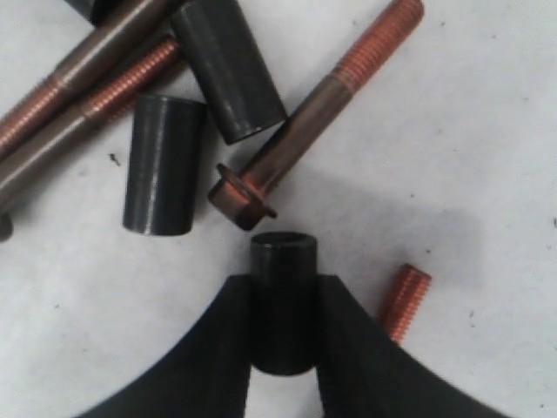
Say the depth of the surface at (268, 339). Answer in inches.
That's 4.1 in.
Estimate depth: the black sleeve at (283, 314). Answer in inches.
About 4.1 in from the camera.
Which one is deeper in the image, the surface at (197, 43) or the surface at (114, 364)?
The surface at (114, 364), by depth.
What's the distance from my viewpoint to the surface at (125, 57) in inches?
Its depth is about 4.3 in.
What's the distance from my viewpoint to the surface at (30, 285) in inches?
4.7 in, roughly.
